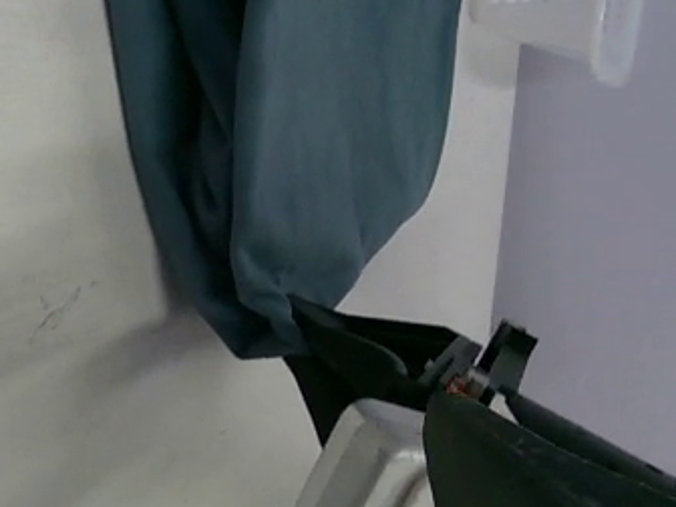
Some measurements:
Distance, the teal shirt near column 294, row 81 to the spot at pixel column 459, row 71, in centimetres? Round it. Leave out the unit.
38

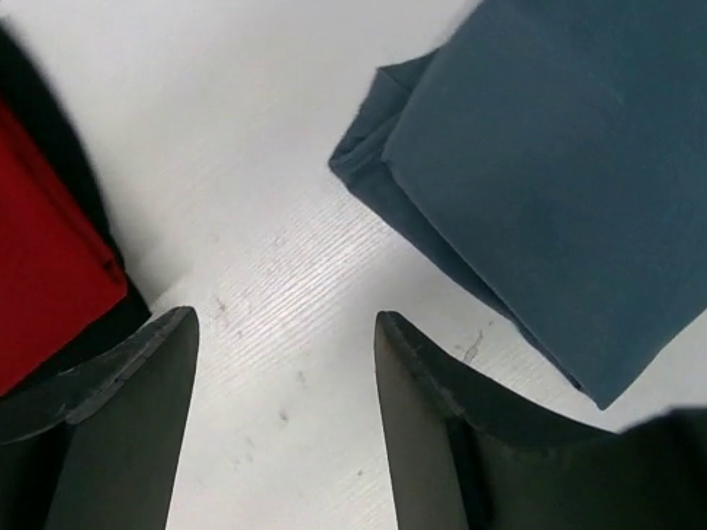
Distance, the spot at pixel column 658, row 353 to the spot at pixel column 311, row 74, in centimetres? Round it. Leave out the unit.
27

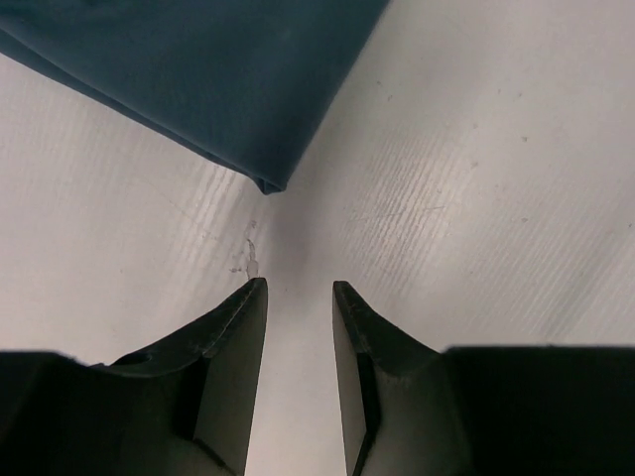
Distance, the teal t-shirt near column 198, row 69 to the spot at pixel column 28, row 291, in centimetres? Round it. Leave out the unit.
15

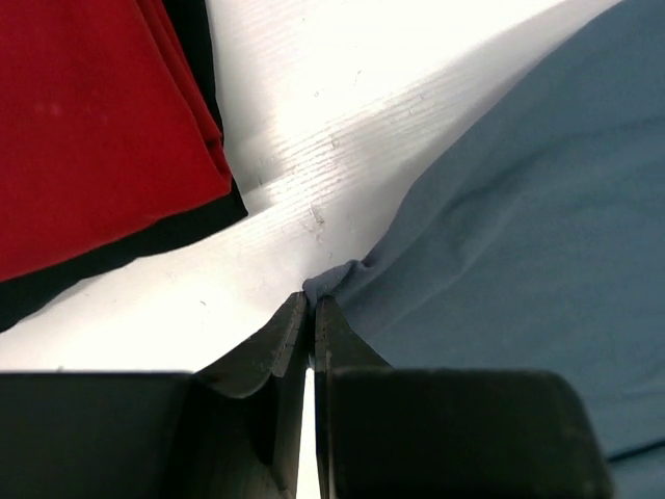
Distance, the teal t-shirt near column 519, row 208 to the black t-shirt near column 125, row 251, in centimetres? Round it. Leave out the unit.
21

